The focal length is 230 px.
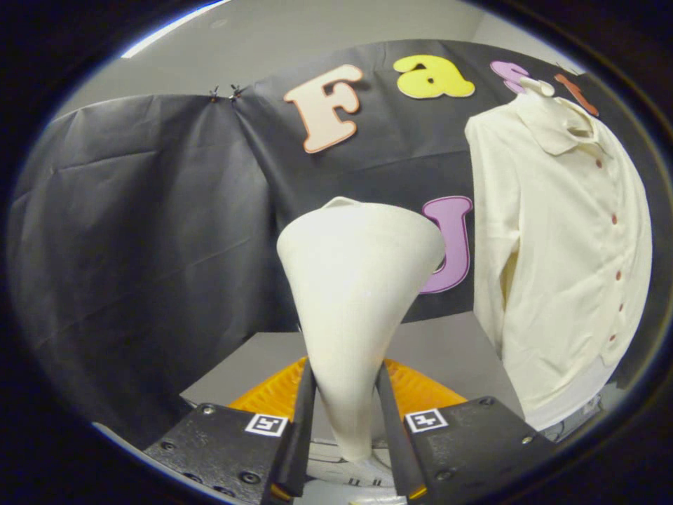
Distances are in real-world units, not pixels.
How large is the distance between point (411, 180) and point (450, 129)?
21.8 cm

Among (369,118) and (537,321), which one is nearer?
(537,321)

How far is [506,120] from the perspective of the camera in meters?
0.205

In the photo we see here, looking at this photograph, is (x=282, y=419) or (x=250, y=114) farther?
(x=250, y=114)

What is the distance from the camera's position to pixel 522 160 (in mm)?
212

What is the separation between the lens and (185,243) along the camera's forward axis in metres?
0.507

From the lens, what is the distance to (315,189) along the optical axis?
655 mm

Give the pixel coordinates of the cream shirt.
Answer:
(560, 259)

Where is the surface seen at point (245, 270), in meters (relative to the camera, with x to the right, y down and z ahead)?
(-0.257, 0.055, 0.607)

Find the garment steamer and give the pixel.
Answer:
[353,280]

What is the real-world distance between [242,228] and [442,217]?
53.5 centimetres

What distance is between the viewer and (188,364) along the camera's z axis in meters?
0.463

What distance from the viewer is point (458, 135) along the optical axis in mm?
486

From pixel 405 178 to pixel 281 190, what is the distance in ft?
1.222

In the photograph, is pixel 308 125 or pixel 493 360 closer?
pixel 493 360

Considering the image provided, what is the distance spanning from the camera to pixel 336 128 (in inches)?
23.62

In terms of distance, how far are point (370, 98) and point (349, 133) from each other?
0.162 meters

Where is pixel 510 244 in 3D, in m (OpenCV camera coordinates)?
(0.230, -0.015, 0.243)

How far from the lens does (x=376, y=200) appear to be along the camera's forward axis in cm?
60.3
